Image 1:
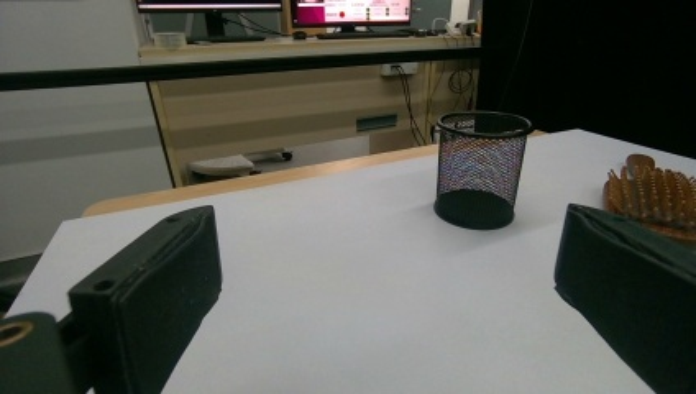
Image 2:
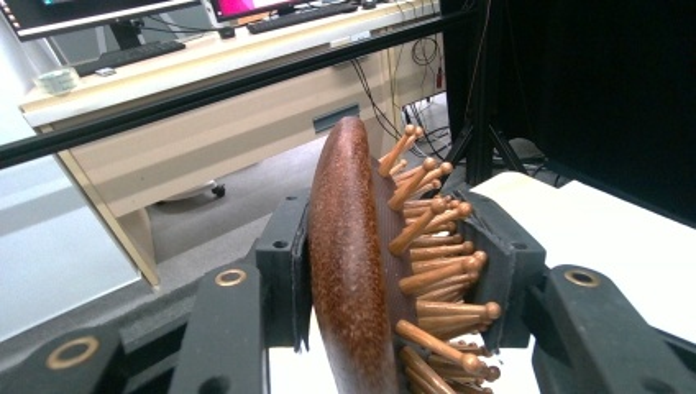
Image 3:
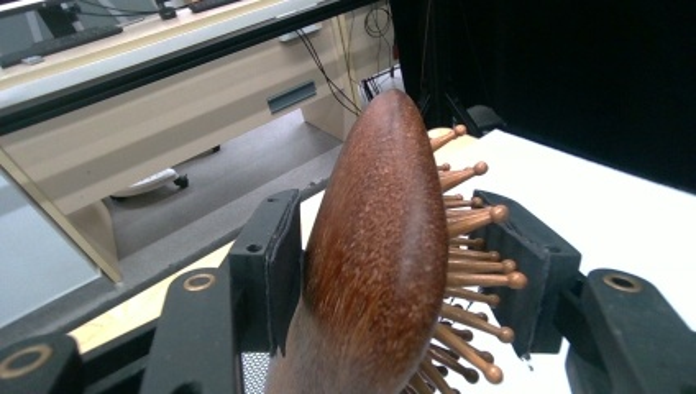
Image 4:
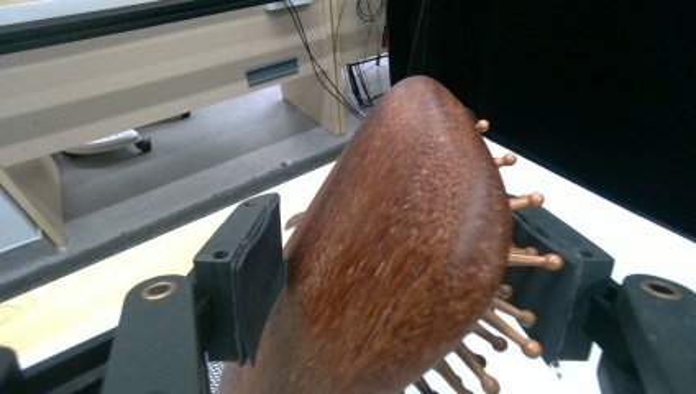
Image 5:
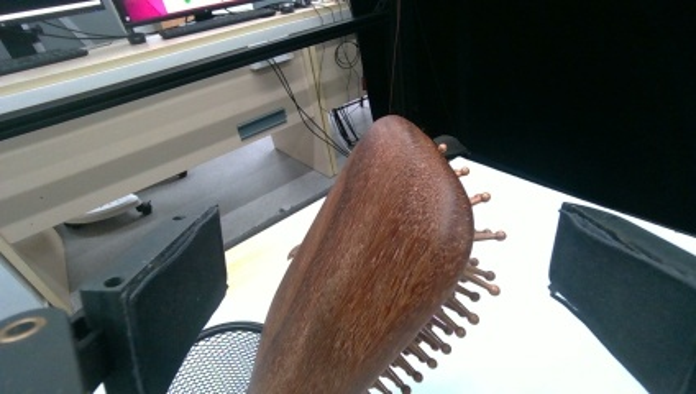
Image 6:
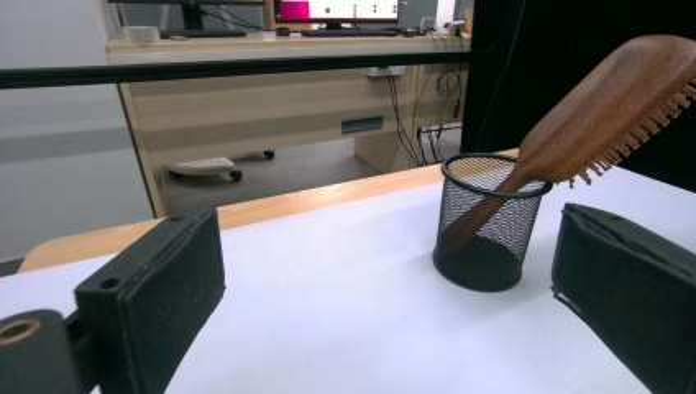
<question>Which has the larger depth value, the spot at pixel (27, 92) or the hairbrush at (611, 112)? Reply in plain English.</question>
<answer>Ranking the spot at pixel (27, 92) and the hairbrush at (611, 112) by depth, the farther comes out as the spot at pixel (27, 92).</answer>
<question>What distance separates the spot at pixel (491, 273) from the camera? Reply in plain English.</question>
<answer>The spot at pixel (491, 273) lies at roughly 30.6cm from the camera.</answer>
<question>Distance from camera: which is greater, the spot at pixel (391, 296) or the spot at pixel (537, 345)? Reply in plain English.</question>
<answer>Of the spot at pixel (391, 296) and the spot at pixel (537, 345), the more distant from the viewpoint is the spot at pixel (391, 296).</answer>
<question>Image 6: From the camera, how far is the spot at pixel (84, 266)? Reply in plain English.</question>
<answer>Relative to the camera, the spot at pixel (84, 266) sits at a depth of 33.6cm.</answer>
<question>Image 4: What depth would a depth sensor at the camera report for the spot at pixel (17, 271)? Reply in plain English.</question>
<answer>The spot at pixel (17, 271) appears at a camera distance of 115.1cm.</answer>
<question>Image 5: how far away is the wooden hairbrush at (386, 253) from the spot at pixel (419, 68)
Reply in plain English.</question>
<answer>The vector from the spot at pixel (419, 68) to the wooden hairbrush at (386, 253) has a length of 135.1cm.</answer>
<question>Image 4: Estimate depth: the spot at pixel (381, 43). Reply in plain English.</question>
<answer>Along the camera's viewing axis, the spot at pixel (381, 43) is 154.6cm out.</answer>
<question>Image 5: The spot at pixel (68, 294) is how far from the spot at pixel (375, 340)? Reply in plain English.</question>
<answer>The direct distance between the spot at pixel (375, 340) and the spot at pixel (68, 294) works out to 161.5cm.</answer>
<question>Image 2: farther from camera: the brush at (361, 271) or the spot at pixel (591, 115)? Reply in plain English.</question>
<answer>Of the two, the brush at (361, 271) and the spot at pixel (591, 115), the farther is the spot at pixel (591, 115).</answer>
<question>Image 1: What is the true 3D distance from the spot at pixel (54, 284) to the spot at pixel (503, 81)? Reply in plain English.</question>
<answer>The direct distance between the spot at pixel (54, 284) and the spot at pixel (503, 81) works out to 153.1cm.</answer>
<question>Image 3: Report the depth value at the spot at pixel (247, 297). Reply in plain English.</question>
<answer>The distance between the lens and the spot at pixel (247, 297) is 7.1cm.</answer>
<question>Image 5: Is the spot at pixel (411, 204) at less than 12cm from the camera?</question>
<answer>Yes</answer>
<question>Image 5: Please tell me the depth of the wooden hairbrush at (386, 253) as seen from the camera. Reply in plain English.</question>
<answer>The wooden hairbrush at (386, 253) is at a depth of 9.4cm.</answer>
